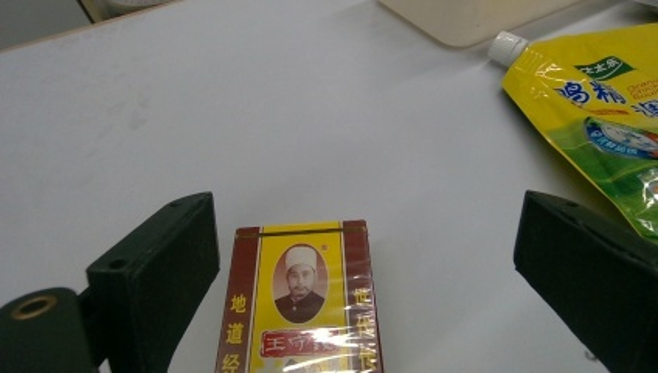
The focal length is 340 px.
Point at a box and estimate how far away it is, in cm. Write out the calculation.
Position in the image: (300, 311)
Edge pixels: (227, 296), (373, 296)
Span in the image = 373 - 227 = 146 px
Actual span ~ 5.6 cm
Depth = focal length * actual span / span in the image = 340 * 5.6 / 146 = 13.0 cm
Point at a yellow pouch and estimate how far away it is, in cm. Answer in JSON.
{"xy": [581, 78], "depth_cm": 22.0}
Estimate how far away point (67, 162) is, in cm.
21.8
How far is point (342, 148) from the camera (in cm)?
21.0
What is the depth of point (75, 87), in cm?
27.2
